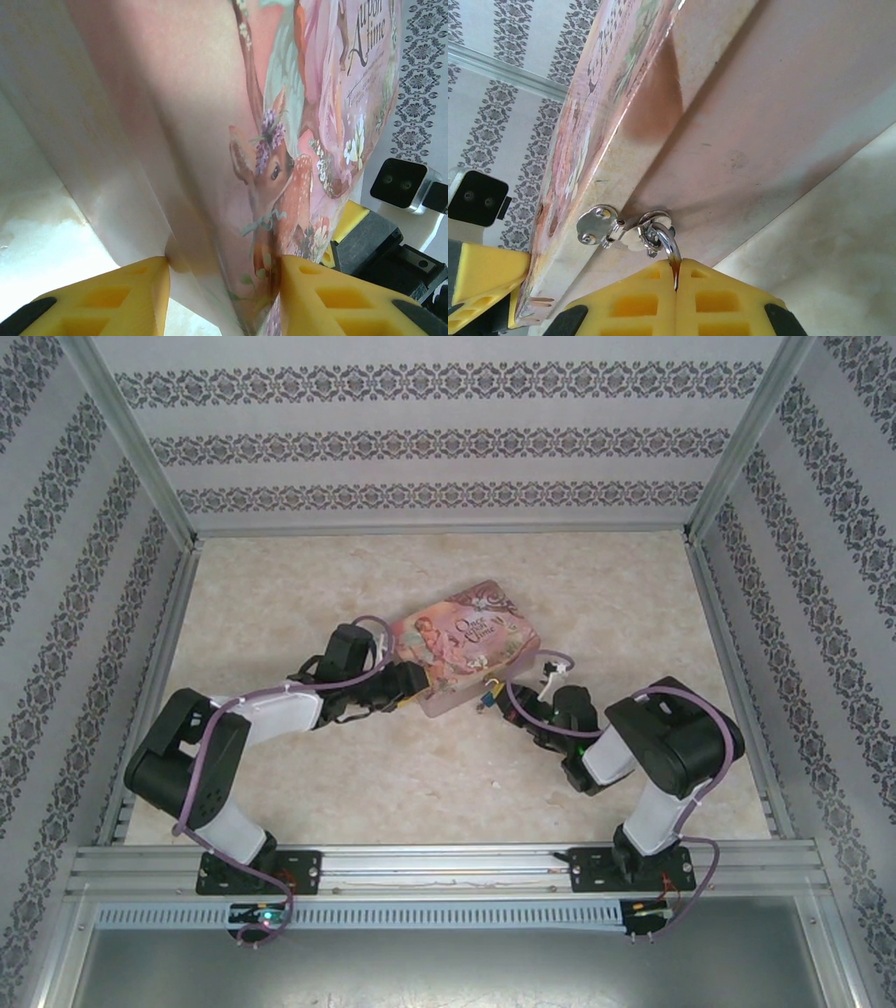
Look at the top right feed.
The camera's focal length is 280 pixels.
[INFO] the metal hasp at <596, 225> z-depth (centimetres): 9.2
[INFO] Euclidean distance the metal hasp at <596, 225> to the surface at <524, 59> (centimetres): 78.3
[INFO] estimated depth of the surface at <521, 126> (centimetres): 75.0
